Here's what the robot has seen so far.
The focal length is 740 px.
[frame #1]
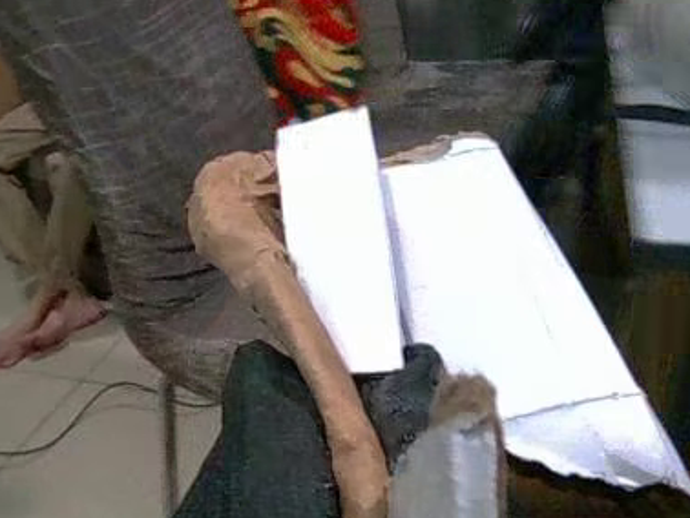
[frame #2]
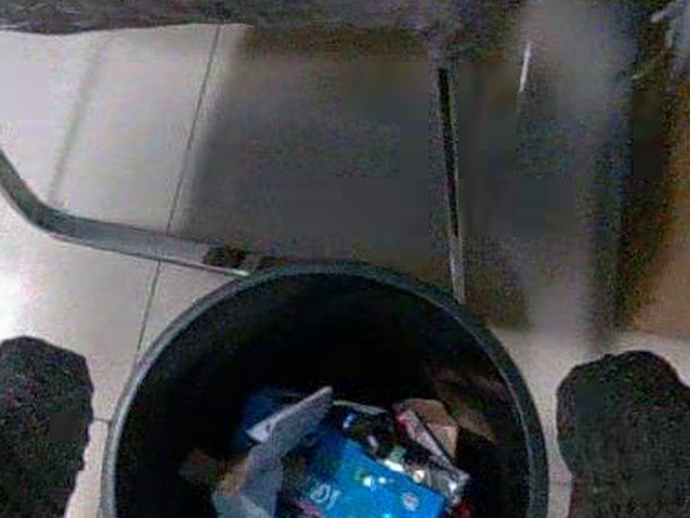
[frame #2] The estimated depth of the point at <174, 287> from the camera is 79 cm.
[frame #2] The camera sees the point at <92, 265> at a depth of 81 cm.
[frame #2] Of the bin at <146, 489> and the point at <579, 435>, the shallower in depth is the point at <579, 435>.
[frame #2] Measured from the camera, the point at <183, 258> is 80 cm away.
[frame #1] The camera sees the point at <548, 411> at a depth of 10 cm.
